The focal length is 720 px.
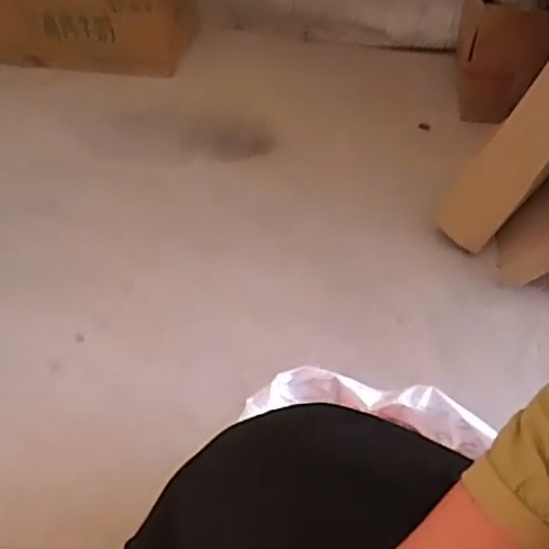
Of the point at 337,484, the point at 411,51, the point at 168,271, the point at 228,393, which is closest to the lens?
the point at 337,484

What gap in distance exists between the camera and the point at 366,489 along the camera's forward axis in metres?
0.571

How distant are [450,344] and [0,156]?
1.033 m

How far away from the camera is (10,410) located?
1204mm

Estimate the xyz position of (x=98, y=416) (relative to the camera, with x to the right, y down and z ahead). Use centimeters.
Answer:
(-30.2, 24.7, 123.6)

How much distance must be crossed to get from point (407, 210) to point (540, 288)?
74.6 cm

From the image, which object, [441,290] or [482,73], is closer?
[441,290]

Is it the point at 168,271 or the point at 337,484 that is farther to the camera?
the point at 168,271

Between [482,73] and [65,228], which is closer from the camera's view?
[65,228]

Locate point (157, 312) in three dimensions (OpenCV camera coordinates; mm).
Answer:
(-216, 73, 1347)

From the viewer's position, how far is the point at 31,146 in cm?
162.3

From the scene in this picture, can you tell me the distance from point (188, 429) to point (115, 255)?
0.370 metres

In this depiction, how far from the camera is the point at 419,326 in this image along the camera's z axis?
1.358m

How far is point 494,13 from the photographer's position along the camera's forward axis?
1.606 meters

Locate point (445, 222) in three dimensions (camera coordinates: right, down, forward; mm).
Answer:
(335, -100, 1405)

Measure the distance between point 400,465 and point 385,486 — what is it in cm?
2.2

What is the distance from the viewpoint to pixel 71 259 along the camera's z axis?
4.478 ft

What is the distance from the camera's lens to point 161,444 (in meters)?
1.240

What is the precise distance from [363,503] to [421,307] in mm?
821

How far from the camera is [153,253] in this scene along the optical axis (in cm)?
145.0

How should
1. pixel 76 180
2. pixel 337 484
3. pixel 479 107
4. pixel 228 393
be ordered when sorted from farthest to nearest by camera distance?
pixel 479 107 → pixel 76 180 → pixel 228 393 → pixel 337 484

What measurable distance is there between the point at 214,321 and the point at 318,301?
0.671 feet

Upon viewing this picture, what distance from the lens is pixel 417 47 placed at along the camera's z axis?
2039 millimetres
